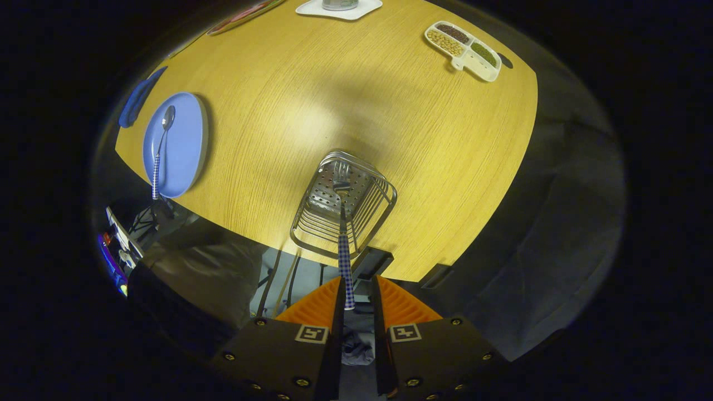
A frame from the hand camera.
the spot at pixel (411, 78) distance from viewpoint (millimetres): 196
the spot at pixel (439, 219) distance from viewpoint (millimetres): 314
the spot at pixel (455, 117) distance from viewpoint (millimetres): 232
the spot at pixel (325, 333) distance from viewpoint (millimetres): 63
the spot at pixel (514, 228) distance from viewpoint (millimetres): 407
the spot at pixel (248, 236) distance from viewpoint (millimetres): 273
